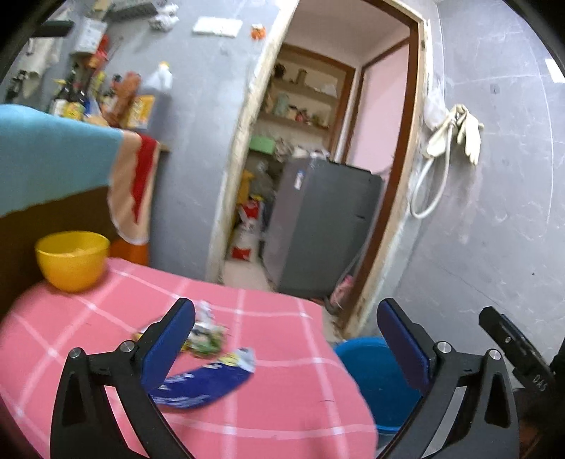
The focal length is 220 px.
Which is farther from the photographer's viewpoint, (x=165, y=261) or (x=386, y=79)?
(x=386, y=79)

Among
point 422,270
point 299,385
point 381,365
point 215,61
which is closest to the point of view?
point 299,385

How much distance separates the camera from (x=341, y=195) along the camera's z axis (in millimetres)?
1169

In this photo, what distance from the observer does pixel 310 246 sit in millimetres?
1226

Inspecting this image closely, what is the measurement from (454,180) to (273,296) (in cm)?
85.8

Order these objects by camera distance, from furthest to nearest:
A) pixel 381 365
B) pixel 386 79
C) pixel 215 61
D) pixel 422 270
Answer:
pixel 386 79, pixel 422 270, pixel 215 61, pixel 381 365

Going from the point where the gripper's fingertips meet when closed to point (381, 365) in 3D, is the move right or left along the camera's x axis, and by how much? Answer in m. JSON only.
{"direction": "right", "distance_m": 0.245}

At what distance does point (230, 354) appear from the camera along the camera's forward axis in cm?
23.0

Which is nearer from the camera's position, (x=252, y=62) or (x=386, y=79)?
(x=252, y=62)

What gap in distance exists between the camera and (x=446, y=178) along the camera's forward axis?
71.7 centimetres

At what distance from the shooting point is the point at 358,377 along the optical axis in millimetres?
455

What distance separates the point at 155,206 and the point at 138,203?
0.198 metres

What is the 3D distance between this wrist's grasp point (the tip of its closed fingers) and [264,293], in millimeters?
289

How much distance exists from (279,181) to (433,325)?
4.539ft

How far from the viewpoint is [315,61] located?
5.280 ft

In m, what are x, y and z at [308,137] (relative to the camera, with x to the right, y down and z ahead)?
(0.236, -0.980, 1.943)

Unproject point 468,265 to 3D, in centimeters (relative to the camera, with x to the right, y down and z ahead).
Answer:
(67.3, 9.9, 57.2)

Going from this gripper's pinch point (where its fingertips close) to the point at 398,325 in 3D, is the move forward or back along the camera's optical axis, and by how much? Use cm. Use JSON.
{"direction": "back", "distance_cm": 5.0}

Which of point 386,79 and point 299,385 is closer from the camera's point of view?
point 299,385

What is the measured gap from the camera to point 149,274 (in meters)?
0.334

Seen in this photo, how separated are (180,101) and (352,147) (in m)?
1.522

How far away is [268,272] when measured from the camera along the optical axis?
1.468 metres

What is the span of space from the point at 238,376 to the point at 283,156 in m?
1.774

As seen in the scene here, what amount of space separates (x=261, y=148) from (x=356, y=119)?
2.963 ft

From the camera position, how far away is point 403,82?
1.018 meters

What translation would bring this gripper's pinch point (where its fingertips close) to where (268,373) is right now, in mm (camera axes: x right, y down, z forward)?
(-18, 125, 90)

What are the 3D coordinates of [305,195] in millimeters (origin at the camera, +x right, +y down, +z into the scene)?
(112, -222, 1117)
